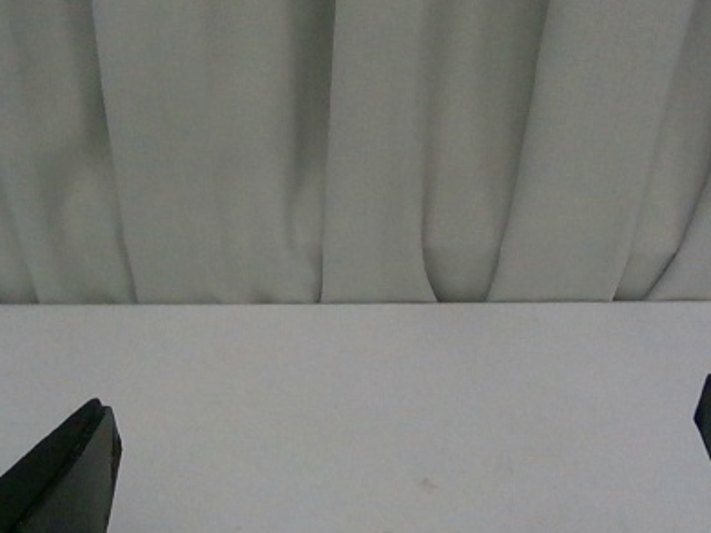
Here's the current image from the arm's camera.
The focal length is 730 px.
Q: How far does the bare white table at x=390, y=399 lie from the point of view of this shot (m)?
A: Around 0.480 m
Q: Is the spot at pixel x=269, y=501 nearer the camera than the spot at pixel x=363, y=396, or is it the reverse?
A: The spot at pixel x=269, y=501
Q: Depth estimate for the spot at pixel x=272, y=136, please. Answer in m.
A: Around 0.468 m
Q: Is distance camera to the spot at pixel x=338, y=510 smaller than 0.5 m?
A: Yes
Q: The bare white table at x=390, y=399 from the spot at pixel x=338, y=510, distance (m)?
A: Around 0.096 m
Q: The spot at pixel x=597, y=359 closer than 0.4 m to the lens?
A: No
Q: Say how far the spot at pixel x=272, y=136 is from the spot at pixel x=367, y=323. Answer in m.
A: Around 0.164 m
